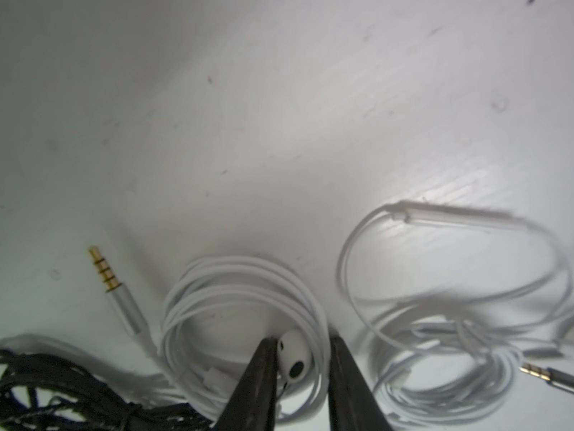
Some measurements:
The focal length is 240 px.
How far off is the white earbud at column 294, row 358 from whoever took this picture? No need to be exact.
Approximately 0.09 m.
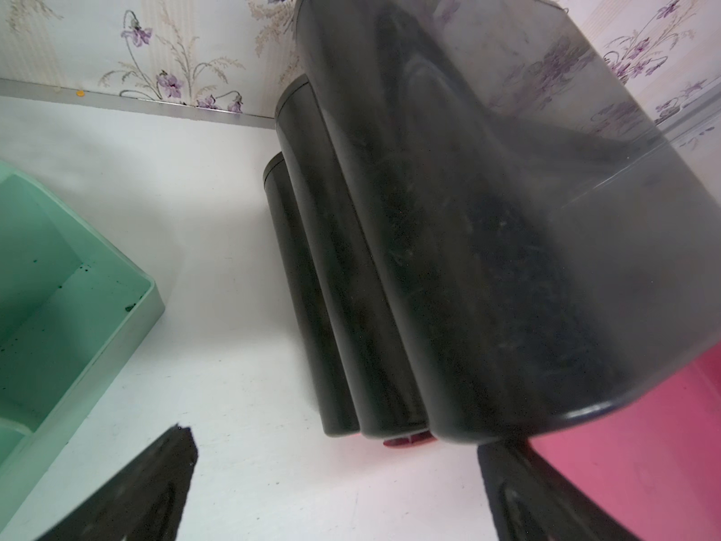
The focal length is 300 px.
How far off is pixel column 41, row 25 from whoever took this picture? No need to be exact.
Approximately 0.22 m.
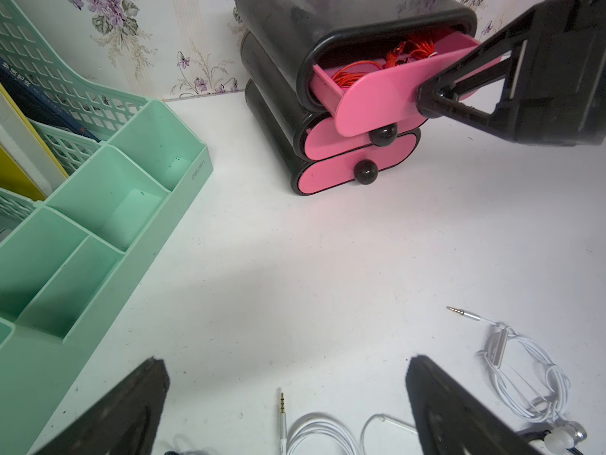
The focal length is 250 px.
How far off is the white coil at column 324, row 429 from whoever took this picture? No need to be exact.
Approximately 0.22 m.
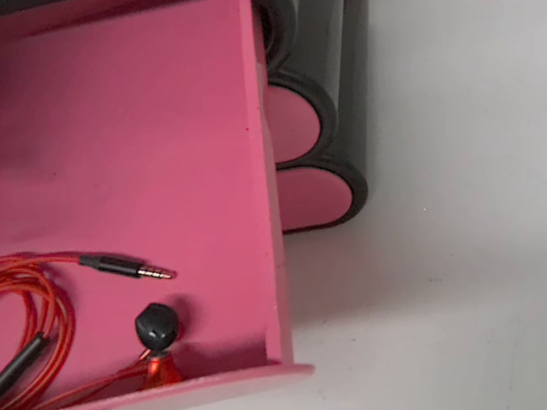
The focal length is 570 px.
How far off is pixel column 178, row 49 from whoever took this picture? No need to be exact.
Approximately 0.28 m.
